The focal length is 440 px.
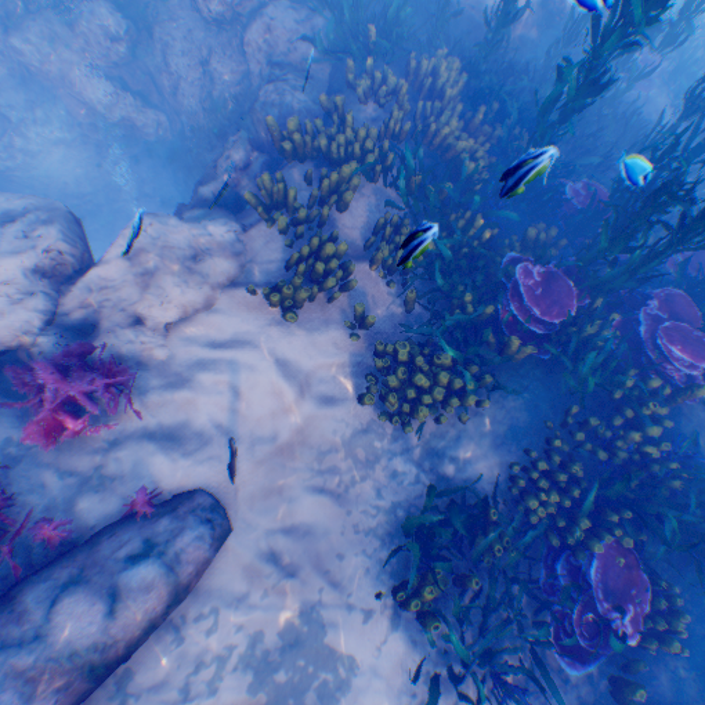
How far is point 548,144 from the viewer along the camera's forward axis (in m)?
6.70

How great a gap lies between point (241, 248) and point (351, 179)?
2.13m

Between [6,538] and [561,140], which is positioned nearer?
[6,538]

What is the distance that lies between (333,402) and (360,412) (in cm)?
43

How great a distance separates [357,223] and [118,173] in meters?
11.9

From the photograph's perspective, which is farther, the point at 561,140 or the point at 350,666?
the point at 561,140

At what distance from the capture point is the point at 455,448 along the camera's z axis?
6.76m

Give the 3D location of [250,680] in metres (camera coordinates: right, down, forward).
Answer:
(-1.12, 3.69, 5.25)

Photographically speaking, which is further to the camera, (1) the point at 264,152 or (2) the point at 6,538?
(1) the point at 264,152

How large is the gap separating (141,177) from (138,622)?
49.1 ft

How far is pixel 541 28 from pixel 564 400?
35.7 ft

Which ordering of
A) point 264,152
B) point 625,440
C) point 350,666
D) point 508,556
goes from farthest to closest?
1. point 264,152
2. point 625,440
3. point 508,556
4. point 350,666

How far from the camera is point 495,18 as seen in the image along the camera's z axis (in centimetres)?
841

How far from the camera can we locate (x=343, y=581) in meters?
5.91

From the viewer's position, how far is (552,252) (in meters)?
7.48

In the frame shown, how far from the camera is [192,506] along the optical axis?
5608mm

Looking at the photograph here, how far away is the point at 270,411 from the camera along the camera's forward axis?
6.33 meters

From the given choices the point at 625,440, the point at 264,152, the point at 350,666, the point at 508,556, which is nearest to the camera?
the point at 350,666

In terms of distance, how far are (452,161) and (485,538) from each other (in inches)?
257

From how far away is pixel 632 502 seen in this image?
20.8 ft

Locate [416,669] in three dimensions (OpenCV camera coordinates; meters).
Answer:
(0.81, 3.87, 5.54)

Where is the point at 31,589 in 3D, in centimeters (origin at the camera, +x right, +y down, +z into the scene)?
(-325, 240, 487)

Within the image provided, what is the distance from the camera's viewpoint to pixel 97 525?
5.52m
